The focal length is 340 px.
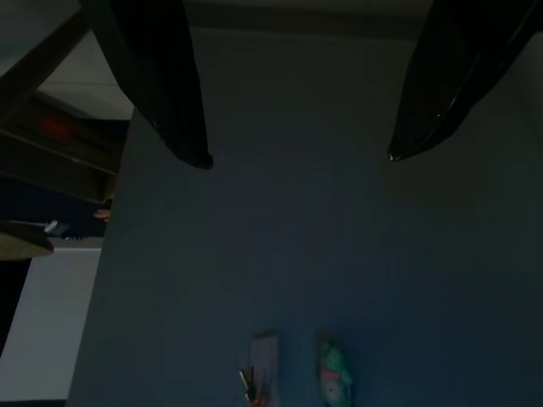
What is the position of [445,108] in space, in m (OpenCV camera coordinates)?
(0.041, -0.024, 0.080)

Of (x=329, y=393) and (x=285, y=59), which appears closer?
(x=329, y=393)

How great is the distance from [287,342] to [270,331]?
0.03 meters

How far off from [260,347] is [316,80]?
1.959ft

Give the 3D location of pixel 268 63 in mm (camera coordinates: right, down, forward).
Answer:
(-7, -343, 804)

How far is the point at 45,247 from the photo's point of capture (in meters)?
0.48

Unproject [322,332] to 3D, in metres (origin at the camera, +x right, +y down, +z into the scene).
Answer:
(0.079, 0.192, 0.520)

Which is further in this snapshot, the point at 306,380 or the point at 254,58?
the point at 254,58

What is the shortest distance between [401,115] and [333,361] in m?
0.47

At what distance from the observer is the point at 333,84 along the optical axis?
79.2cm

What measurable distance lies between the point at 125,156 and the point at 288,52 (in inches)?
17.87

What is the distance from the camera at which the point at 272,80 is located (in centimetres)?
78.7

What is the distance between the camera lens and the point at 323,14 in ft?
2.87

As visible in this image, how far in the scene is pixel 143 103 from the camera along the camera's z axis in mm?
79

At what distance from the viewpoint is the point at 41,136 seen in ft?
3.68

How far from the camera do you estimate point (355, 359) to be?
0.51m

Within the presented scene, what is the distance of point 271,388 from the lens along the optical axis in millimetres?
479

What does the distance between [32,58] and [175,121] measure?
70.0cm

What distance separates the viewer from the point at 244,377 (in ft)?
1.58

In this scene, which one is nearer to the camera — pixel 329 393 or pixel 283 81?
pixel 329 393

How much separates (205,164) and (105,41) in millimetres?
52
